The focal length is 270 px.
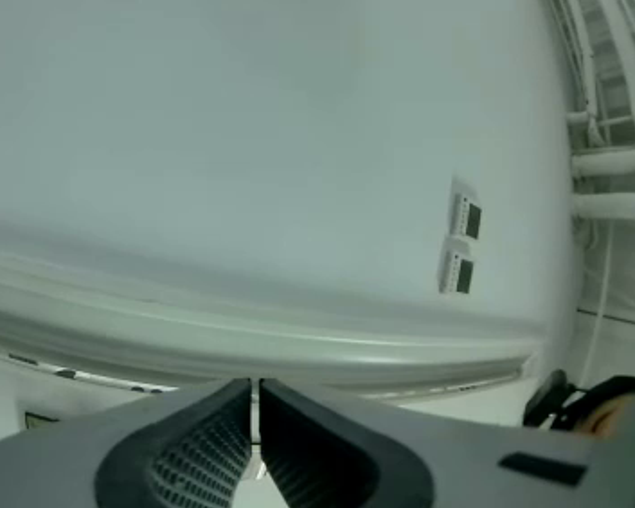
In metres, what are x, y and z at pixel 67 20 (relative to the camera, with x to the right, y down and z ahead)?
(-0.301, -0.301, 0.179)

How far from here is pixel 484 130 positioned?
0.55 metres

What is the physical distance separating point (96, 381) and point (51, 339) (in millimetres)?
74

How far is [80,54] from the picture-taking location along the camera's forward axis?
0.653ft

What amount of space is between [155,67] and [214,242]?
23.5cm

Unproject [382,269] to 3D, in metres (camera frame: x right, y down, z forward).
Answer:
(0.102, 0.024, 0.432)

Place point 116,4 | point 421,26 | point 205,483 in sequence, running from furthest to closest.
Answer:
point 421,26, point 116,4, point 205,483

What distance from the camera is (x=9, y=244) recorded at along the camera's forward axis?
19.0cm

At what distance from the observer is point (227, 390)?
0.09 meters

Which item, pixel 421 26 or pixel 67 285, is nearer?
pixel 67 285

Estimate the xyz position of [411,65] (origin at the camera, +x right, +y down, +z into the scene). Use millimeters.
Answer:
(184, -337, 432)

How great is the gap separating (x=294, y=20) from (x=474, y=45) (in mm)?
482

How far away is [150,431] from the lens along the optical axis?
56mm

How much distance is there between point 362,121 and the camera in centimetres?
39.2

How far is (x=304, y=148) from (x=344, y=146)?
0.212 feet

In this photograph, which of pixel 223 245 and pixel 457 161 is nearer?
pixel 223 245

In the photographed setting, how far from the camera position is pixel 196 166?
0.29m

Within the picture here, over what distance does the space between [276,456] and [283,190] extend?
0.987 feet

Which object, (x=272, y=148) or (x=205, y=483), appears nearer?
(x=205, y=483)

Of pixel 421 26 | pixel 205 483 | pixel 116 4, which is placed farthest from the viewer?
pixel 421 26

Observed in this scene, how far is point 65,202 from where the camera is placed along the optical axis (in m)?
0.22

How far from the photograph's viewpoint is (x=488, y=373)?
0.62m

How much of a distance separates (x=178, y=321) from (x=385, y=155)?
0.38 m
